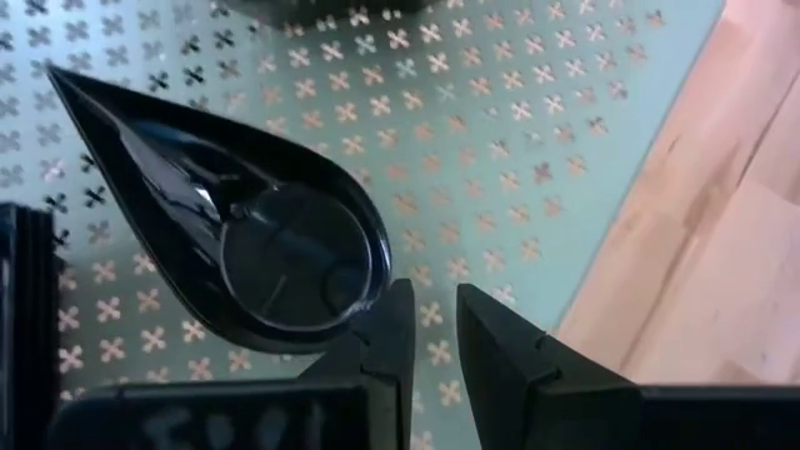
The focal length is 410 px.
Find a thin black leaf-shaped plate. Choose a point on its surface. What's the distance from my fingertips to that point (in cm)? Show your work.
Where the fingertips would meet: at (441, 299), depth: about 11.0 cm
Thin black leaf-shaped plate: at (254, 218), depth: about 10.3 cm
Forward = object depth - fingertip depth = 10.3 - 11.0 = -0.7 cm
Right of the fingertips: about -4.8 cm
Down from the fingertips: about -2.2 cm
Distance = sqrt(forward^2 + right^2 + down^2) = sqrt((-0.7)^2 + (-4.8)^2 + (-2.2)^2) = 5.3 cm
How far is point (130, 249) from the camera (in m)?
0.12
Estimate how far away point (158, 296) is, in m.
0.12
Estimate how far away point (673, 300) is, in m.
0.28
